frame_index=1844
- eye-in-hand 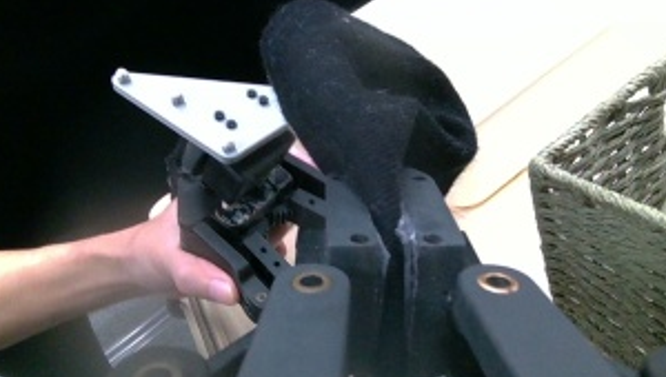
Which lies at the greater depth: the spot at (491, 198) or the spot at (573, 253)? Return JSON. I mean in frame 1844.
{"answer": "spot at (491, 198)"}
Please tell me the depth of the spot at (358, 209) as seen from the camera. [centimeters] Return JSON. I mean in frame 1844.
{"answer_cm": 9.1}
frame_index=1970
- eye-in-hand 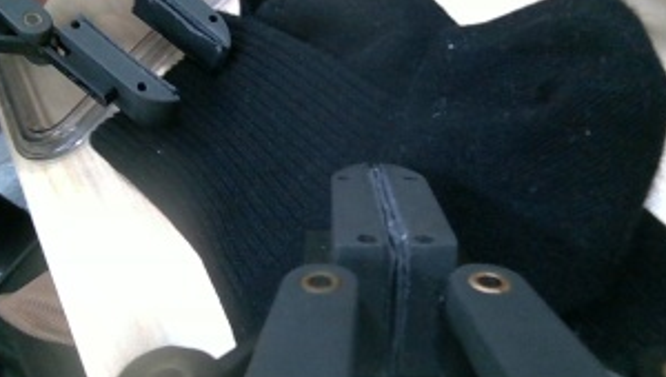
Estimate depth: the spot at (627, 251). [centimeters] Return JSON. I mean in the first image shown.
{"answer_cm": 19.5}
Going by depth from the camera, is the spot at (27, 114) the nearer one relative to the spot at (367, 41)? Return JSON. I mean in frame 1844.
{"answer": false}
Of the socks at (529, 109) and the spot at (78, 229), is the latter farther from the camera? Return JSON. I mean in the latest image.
{"answer": true}
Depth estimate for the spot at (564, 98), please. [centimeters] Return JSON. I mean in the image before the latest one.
{"answer_cm": 35.9}
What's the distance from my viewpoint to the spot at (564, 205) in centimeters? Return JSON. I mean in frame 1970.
{"answer_cm": 8.8}
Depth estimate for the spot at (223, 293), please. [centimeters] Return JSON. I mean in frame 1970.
{"answer_cm": 13.2}
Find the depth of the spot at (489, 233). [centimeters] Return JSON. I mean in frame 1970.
{"answer_cm": 9.3}
